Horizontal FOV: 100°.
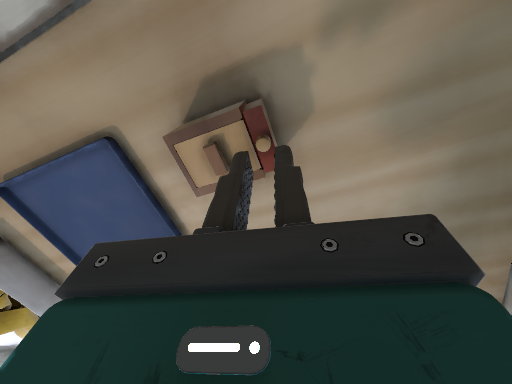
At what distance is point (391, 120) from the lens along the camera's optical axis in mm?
207

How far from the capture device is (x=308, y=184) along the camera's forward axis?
24.8 centimetres

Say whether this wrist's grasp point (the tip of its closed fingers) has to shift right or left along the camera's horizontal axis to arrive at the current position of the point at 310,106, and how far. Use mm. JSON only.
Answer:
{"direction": "right", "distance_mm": 47}

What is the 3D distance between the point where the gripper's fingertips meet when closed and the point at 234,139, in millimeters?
46

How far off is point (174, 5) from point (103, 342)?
0.227 m

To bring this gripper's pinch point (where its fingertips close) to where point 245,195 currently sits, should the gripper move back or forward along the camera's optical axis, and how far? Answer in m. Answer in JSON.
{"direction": "back", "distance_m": 0.029}

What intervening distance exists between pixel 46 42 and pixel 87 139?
0.293 feet

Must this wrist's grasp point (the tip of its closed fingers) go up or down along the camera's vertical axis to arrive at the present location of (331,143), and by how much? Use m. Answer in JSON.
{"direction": "up", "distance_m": 0.028}

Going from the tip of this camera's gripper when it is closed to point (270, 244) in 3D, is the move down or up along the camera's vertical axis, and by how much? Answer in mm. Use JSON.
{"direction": "down", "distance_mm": 37}

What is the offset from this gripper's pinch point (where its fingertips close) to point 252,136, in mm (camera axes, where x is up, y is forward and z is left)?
(25, 29, 8)

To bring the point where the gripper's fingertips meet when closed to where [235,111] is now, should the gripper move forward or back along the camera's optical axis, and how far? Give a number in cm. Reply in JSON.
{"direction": "forward", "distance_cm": 2.0}

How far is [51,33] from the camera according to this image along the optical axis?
192 millimetres

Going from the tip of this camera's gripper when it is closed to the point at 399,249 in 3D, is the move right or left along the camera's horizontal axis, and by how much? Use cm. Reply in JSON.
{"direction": "right", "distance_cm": 3.0}

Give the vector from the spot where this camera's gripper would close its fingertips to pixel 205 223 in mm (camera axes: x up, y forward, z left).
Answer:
(-35, -57, 27)

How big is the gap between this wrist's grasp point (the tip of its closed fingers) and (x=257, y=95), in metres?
0.088

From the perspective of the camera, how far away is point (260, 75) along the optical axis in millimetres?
196

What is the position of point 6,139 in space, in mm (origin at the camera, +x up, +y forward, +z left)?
(60, 249, 287)

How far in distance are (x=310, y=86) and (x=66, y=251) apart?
40.5 cm

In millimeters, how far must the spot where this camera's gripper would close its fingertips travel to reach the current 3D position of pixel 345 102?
112

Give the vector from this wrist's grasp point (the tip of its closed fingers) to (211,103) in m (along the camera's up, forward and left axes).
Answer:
(0.065, 0.060, 0.049)
